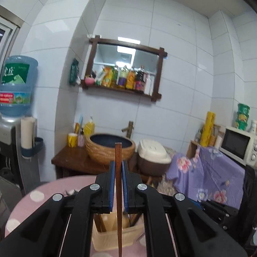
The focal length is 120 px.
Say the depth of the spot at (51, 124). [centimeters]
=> about 70.1cm
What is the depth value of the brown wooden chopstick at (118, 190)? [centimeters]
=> about 10.7cm
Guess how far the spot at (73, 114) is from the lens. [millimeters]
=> about 1062mm
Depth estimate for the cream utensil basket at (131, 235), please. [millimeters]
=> about 239mm
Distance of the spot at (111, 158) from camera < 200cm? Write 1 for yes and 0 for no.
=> 1
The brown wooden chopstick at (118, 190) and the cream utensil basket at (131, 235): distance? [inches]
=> about 10.8in
